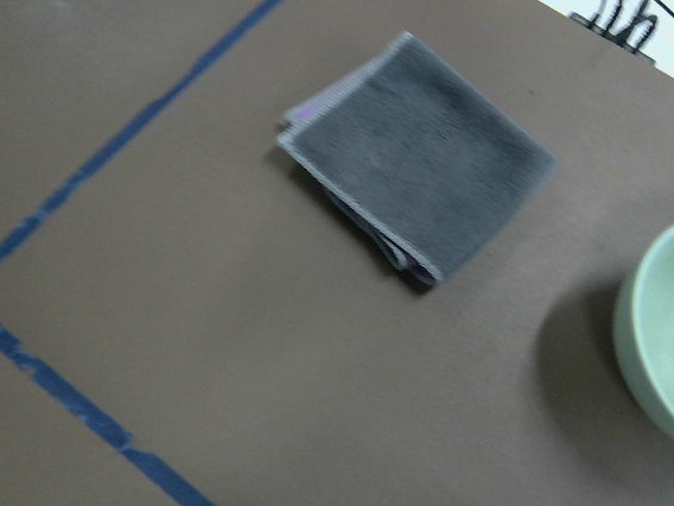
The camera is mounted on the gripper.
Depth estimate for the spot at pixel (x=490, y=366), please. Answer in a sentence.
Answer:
It's 305 mm away.
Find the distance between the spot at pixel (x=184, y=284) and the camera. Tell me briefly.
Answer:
About 308 mm from the camera.
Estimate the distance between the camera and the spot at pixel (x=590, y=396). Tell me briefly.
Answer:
Roughly 303 mm from the viewpoint.
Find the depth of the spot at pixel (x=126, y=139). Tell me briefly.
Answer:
Estimated at 338 mm.
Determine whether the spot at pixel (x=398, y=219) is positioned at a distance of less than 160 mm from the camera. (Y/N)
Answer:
N
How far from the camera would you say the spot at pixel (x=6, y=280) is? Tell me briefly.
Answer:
About 302 mm.
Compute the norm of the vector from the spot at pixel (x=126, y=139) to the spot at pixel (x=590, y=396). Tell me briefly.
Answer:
About 310 mm.
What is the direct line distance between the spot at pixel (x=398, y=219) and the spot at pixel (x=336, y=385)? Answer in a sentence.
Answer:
It comes to 100 mm.
